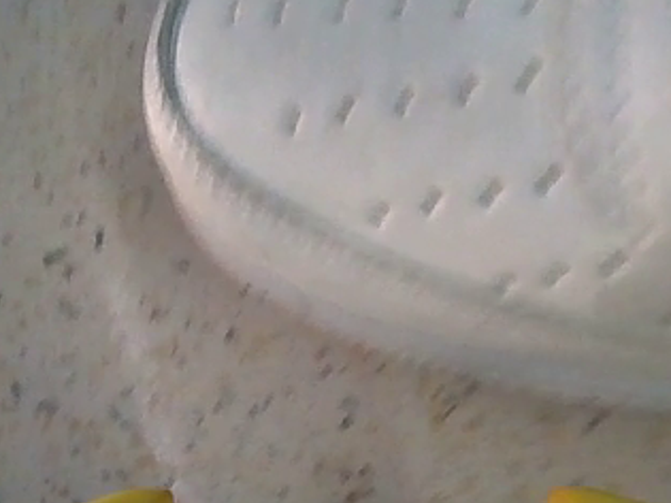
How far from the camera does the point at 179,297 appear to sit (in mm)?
161

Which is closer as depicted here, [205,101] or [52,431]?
[205,101]

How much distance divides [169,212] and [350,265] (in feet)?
0.263

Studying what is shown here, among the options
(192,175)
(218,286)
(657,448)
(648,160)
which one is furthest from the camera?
(218,286)

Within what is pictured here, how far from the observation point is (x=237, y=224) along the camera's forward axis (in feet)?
0.321

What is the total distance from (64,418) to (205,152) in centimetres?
8.5

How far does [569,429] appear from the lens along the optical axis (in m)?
0.143

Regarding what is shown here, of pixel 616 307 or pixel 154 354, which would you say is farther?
pixel 154 354

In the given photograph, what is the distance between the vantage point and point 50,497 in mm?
161

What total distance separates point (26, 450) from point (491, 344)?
0.107 m

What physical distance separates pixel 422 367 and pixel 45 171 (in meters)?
0.087

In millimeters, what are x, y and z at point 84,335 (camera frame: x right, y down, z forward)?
(-49, 16, 164)

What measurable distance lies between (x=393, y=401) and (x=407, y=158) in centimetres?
7.3

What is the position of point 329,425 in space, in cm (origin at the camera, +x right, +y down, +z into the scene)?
(-0.1, 3.1, 15.2)

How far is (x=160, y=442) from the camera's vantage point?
0.158 meters

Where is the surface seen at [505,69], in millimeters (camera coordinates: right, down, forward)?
(18, -19, 85)

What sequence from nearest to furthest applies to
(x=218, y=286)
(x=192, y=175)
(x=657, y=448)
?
(x=192, y=175) → (x=657, y=448) → (x=218, y=286)

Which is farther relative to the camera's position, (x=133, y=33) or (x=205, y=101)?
(x=133, y=33)

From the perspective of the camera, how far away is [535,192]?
0.081 meters

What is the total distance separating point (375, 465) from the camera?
0.149m

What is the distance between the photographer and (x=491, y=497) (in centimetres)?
14.4

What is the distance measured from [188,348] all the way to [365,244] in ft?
0.254

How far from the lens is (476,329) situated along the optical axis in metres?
0.093
